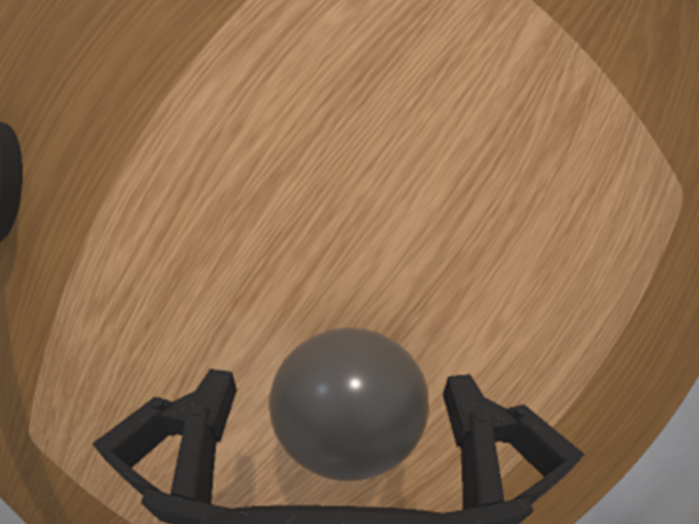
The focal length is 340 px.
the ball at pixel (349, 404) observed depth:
103 mm
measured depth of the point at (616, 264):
167 mm
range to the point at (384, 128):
147 mm
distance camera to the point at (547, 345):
172 mm
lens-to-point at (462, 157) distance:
151 mm
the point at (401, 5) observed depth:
136 mm
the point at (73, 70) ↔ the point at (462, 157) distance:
235 mm
